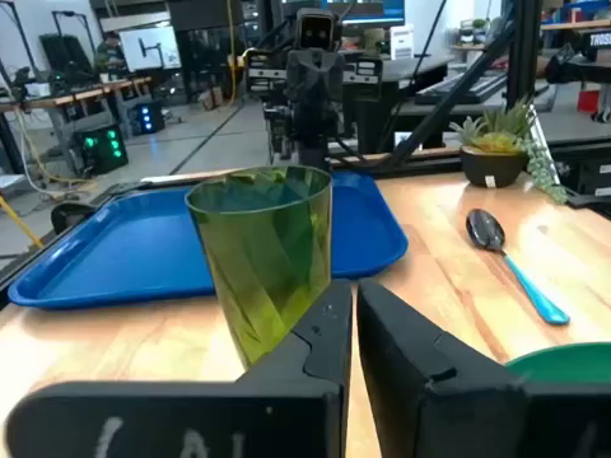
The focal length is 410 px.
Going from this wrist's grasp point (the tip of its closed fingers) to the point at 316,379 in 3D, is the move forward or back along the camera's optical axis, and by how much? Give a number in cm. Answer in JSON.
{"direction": "back", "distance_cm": 5.1}

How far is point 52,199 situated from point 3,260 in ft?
4.03

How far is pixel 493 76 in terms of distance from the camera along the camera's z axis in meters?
0.81

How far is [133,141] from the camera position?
539.3 cm

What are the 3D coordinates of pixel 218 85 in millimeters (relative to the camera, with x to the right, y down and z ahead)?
(-1328, -2183, 6331)

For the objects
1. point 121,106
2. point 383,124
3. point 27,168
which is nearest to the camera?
point 383,124

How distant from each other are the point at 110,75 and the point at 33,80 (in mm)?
1161

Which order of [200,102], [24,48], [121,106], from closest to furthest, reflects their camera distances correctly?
[24,48], [121,106], [200,102]

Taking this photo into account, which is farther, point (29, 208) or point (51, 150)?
point (51, 150)

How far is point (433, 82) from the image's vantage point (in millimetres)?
1156

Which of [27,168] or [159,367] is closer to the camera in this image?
[159,367]

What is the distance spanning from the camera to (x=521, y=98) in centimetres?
66.4

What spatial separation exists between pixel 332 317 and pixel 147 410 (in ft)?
0.16

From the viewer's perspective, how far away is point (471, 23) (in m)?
4.75

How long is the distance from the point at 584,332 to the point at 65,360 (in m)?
0.44

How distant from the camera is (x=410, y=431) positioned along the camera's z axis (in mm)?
66

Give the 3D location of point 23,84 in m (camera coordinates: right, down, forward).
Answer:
(-2.964, -1.519, 4.377)

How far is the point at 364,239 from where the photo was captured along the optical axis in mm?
519

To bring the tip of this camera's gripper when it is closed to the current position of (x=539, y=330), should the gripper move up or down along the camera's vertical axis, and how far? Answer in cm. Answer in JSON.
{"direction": "down", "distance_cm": 6.2}

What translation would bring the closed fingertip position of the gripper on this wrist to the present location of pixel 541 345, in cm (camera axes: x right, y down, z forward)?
(17.0, 7.0, 20.2)

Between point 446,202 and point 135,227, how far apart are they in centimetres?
47.8

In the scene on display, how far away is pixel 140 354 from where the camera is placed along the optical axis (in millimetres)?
364

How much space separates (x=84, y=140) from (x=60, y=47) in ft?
4.89

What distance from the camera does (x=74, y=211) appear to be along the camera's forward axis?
672 mm

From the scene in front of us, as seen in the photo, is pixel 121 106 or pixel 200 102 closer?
pixel 121 106

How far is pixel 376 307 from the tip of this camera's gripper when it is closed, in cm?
2.2

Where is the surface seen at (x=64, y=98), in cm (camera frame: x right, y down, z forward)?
(-260.1, -140.7, 448.6)
